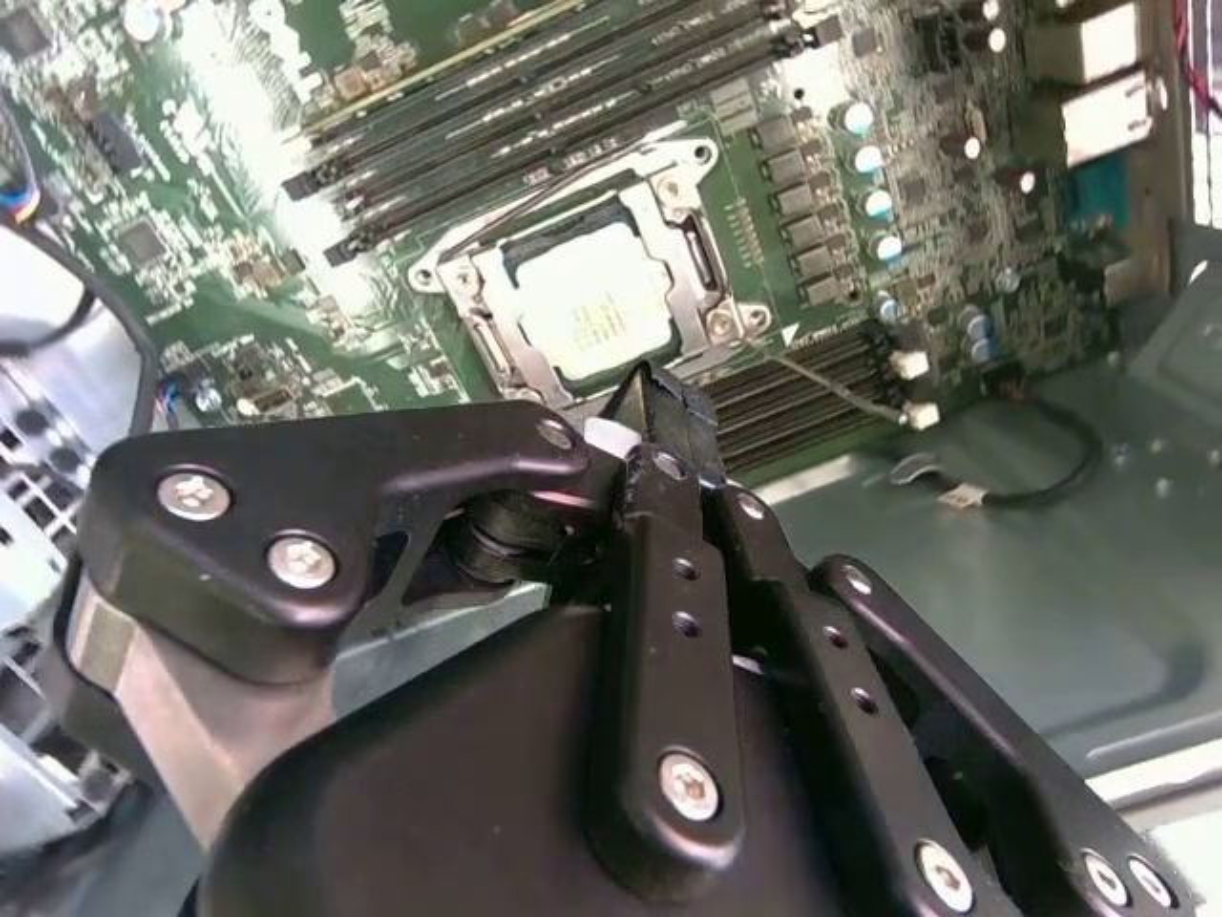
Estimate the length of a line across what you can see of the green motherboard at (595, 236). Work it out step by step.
Actual size ≈ 32.9 cm
Edge pixels: (60, 236), (1100, 236)
Size in the image = 1100 − 60 = 1040 px
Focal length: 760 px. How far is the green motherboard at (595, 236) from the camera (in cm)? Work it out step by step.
Depth = focal length × actual size / size in the image = 760 × 32.9 / 1040 = 24.0 cm
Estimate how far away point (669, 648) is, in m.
0.080
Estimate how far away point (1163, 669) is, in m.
0.170
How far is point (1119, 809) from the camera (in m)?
0.150
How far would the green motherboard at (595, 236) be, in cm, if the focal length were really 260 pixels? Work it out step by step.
Depth = focal length × actual size / size in the image = 260 × 32.9 / 1040 = 8.2 cm
